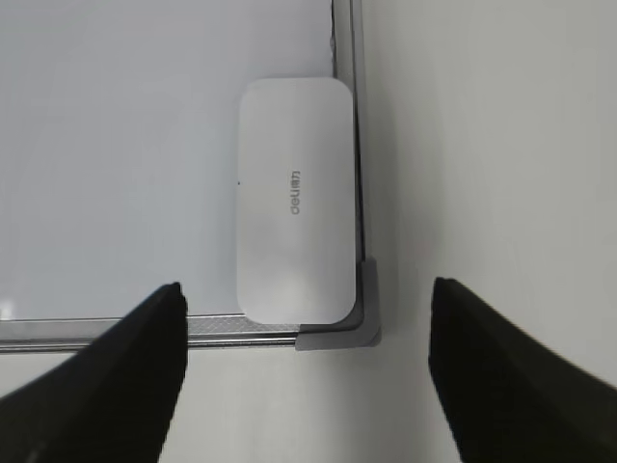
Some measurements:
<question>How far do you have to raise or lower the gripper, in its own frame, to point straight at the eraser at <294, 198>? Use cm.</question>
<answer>Go 2.2 centimeters down.</answer>
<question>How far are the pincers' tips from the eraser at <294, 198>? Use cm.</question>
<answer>Something like 13.2 centimeters.</answer>
